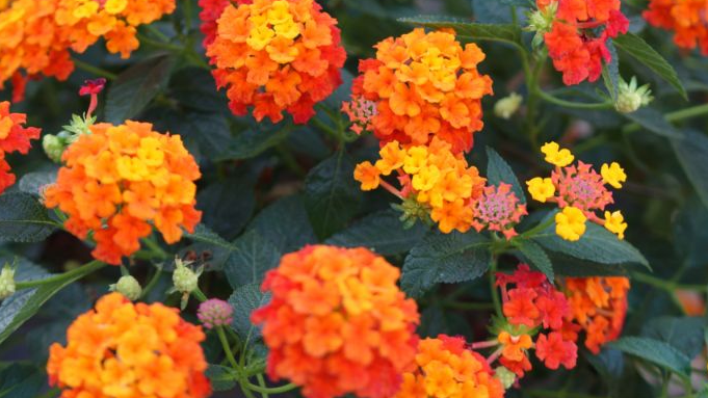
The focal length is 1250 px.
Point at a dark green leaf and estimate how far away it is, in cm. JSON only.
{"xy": [8, 218], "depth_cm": 34.9}
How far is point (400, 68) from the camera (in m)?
0.350
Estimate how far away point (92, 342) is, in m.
0.313
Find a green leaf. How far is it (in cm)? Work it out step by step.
Location: (468, 29)
Endpoints: (396, 19), (520, 36)
Size in pixels = √((520 - 396)² + (36 - 19)²) = 125 px
True size ≈ 3.7 cm
Depth = focal length · true size / size in pixels = 1250 · 3.7 / 125 = 37.0 cm
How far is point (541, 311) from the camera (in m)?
0.351
